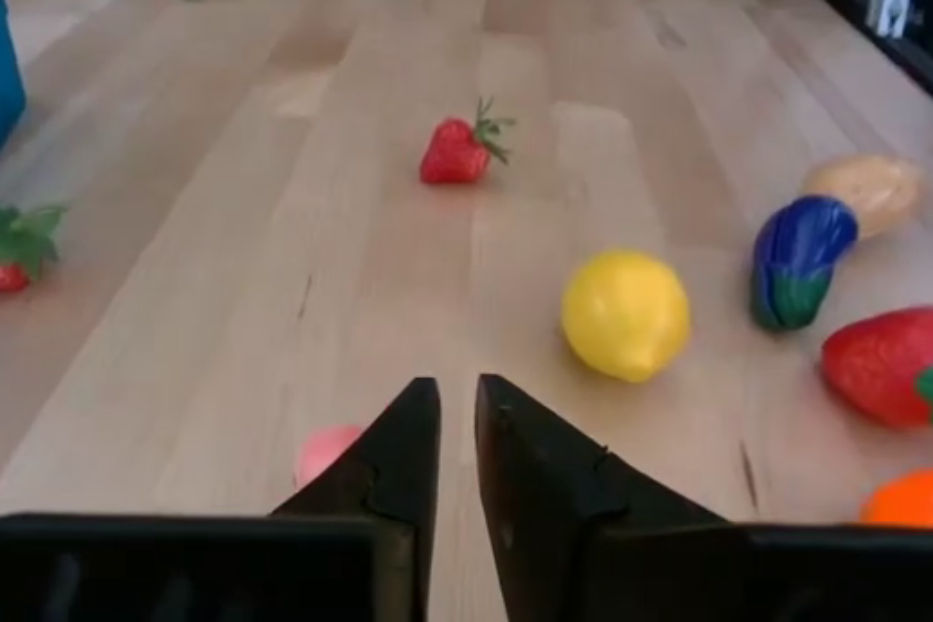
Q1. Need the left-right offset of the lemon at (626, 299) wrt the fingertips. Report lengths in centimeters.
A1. 6.9 cm to the right.

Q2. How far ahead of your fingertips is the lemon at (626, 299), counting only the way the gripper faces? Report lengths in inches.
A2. 3.5 in.

